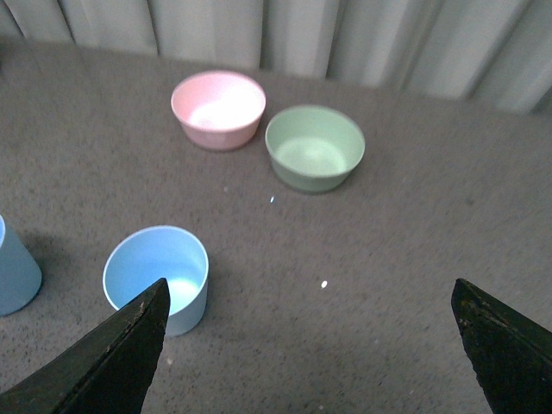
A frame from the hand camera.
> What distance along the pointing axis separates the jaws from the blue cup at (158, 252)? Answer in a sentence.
The gripper's remaining advance to be level with the blue cup at (158, 252) is 6.5 inches.
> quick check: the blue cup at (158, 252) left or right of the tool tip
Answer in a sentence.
To center on the blue cup at (158, 252), the arm must translate left.
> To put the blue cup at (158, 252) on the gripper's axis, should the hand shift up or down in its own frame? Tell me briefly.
Move down.
